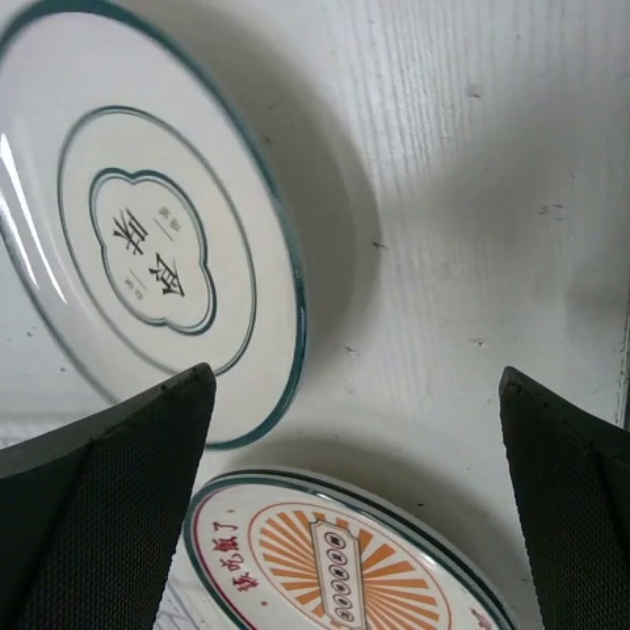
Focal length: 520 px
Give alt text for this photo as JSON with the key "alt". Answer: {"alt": "Open black gripper jaws above a pale tabletop with green-rimmed white plates bearing Chinese characters, one with an orange sunburst design."}
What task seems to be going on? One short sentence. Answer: The gripper seems to be about to handle some dishes on a table.
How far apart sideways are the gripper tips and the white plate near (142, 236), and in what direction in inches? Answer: 4.0 to the left
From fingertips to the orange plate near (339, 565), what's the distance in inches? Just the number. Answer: 7.1
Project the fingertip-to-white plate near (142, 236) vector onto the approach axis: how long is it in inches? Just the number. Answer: 3.7
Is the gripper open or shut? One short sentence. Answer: The gripper is open.
